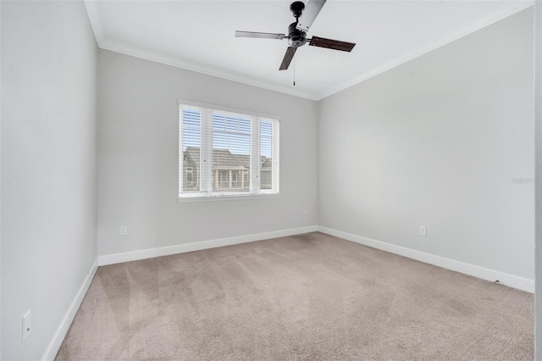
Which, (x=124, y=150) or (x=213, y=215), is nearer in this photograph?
(x=124, y=150)

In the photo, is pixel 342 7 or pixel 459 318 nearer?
pixel 459 318

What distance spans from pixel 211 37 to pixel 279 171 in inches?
92.4

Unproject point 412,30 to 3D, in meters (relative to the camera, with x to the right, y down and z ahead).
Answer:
(1.63, -1.73, 2.81)

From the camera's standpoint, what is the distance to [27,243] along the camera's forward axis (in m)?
1.23

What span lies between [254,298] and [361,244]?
2367 mm

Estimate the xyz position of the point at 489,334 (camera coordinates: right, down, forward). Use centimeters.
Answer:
(156, 110, 174)

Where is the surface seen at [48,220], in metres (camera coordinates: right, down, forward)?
(-1.34, 0.24, 1.48)

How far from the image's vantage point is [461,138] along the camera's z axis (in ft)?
9.20

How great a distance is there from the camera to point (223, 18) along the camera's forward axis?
2.62 metres

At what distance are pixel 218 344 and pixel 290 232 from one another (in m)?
3.02

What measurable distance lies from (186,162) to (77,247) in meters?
1.79

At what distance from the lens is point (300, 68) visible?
3.75 meters

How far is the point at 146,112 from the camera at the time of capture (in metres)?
3.30

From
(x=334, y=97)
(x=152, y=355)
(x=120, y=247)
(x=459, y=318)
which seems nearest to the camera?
(x=152, y=355)

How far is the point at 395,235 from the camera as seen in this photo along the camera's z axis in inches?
139

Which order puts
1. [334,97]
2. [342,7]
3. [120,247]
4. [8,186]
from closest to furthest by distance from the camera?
[8,186] < [342,7] < [120,247] < [334,97]

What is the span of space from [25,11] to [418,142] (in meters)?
3.78

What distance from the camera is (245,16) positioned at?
8.48 ft

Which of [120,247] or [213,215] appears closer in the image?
[120,247]

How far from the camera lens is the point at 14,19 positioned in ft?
3.73

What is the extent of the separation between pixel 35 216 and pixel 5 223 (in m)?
0.30

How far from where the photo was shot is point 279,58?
135 inches
